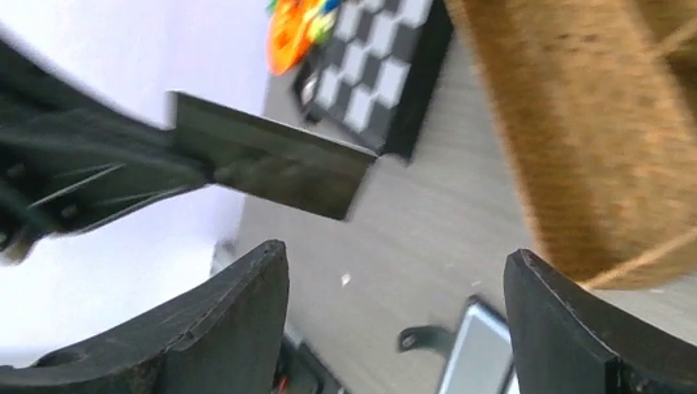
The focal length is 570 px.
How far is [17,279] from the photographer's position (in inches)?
32.94

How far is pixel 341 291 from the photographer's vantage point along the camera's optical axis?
24.15 inches

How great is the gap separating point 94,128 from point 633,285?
0.276m

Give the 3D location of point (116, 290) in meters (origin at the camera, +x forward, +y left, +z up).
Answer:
(0.910, 0.353, -0.143)

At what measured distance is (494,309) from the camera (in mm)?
416

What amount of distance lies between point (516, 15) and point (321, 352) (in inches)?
16.26

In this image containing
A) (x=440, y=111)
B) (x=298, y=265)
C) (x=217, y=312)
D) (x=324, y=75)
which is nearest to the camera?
(x=217, y=312)

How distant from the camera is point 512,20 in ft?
1.358

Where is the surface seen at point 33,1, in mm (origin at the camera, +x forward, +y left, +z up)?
(739, 391, 245)

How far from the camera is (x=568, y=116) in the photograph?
368mm

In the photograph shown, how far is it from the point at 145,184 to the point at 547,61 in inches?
10.98

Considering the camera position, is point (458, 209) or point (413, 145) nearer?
point (458, 209)

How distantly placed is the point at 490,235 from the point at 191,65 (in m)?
0.586

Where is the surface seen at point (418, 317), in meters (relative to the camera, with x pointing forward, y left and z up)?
(0.494, -0.062, -0.106)

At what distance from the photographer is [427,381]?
0.478 m

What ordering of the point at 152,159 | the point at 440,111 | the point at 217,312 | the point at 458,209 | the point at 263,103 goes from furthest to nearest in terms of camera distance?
the point at 263,103 → the point at 440,111 → the point at 458,209 → the point at 152,159 → the point at 217,312

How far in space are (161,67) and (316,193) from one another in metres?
0.667

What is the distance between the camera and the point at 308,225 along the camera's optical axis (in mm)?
692

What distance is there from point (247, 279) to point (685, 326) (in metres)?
0.277

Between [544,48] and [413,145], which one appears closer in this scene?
[544,48]

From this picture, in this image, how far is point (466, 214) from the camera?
451 millimetres

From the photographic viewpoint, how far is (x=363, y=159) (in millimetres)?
229

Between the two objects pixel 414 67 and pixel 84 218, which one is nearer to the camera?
pixel 84 218
